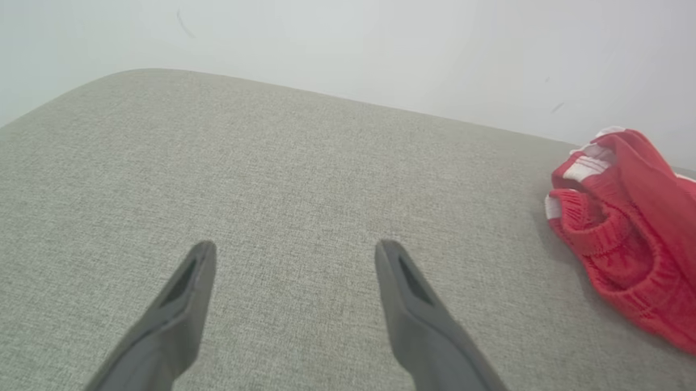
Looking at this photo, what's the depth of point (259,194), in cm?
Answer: The estimated depth of point (259,194) from the camera is 26.1cm.
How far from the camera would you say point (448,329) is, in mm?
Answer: The camera is separated from point (448,329) by 78mm.
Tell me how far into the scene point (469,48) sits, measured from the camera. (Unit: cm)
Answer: The depth of point (469,48) is 61.4cm.
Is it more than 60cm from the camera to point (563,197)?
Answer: no
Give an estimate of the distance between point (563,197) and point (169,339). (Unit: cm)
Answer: Between point (563,197) and point (169,339), the distance is 27.1cm.
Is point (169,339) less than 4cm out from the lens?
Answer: no
